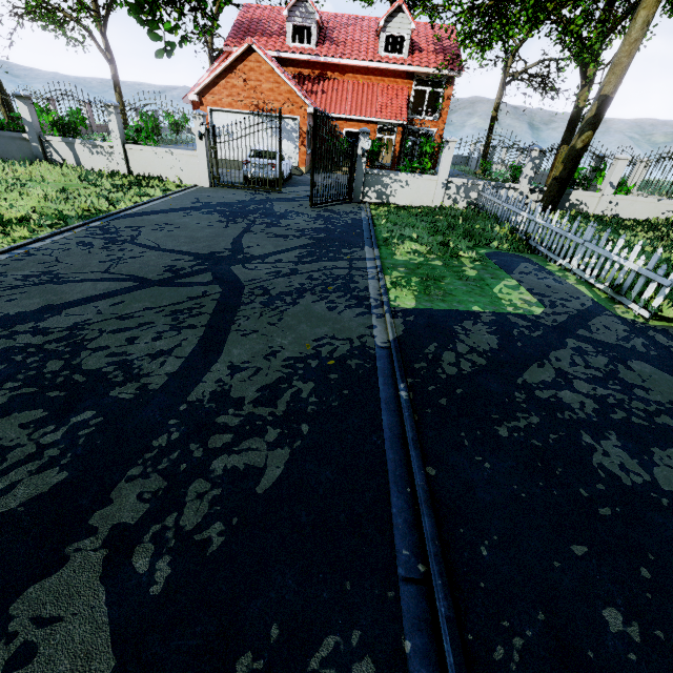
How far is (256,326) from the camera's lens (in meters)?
4.75

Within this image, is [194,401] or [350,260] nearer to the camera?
[194,401]

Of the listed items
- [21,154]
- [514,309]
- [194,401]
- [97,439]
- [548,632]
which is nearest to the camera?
[548,632]

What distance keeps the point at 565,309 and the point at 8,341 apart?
815 centimetres

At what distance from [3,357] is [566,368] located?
668cm

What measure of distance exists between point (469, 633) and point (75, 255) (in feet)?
26.1

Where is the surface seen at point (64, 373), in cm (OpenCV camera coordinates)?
(-288, 40, 357)

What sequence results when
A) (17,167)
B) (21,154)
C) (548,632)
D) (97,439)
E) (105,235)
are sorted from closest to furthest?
(548,632) → (97,439) → (105,235) → (17,167) → (21,154)

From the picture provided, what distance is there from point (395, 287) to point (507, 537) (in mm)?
4655

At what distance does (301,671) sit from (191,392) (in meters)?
2.47

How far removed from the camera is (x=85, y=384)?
3463mm

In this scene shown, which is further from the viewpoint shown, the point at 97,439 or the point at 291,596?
the point at 97,439

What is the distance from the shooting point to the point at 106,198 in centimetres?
977

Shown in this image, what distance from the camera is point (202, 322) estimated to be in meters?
4.71

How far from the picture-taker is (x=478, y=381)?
4043 millimetres

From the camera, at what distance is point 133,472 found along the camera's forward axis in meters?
2.68

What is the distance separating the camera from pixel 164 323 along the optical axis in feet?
15.1

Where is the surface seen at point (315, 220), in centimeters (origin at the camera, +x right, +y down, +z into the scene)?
(-64, -363, 1051)

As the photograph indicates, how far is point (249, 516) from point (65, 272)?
5.63 m

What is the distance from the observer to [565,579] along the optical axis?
2.25m

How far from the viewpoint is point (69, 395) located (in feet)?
10.8

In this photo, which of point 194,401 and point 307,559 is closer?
point 307,559

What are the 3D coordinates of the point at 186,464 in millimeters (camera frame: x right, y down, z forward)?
(-1240, 1057, 2785)
